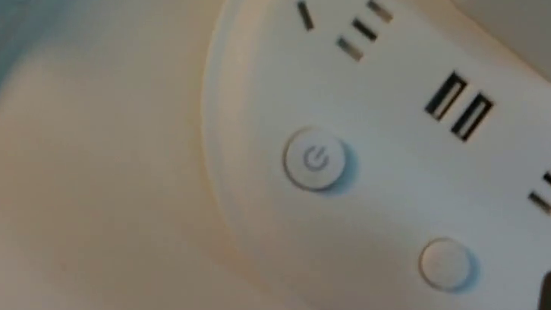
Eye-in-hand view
depth at pixel (x=514, y=143): 17 cm.
nearest to cam (pixel (x=218, y=234)|pixel (x=397, y=237)): Pixel (x=397, y=237).
sensor-to-pixel (x=536, y=64) distance: 17 cm.
pixel (x=478, y=32) distance from lens: 17 cm.
pixel (x=215, y=61) camera depth: 18 cm.
line length pixel (x=218, y=234) to pixel (x=514, y=143): 9 cm.
depth at pixel (x=271, y=236): 17 cm.
